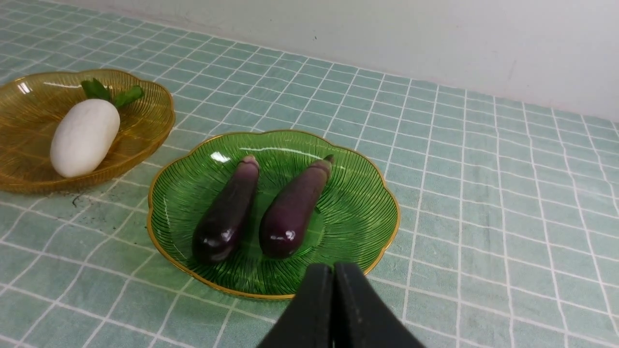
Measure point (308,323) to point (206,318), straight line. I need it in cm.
31.1
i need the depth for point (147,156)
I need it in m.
0.504
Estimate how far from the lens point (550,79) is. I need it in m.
0.736
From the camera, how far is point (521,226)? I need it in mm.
512
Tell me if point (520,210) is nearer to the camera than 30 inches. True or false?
True
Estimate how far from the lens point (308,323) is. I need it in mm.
84
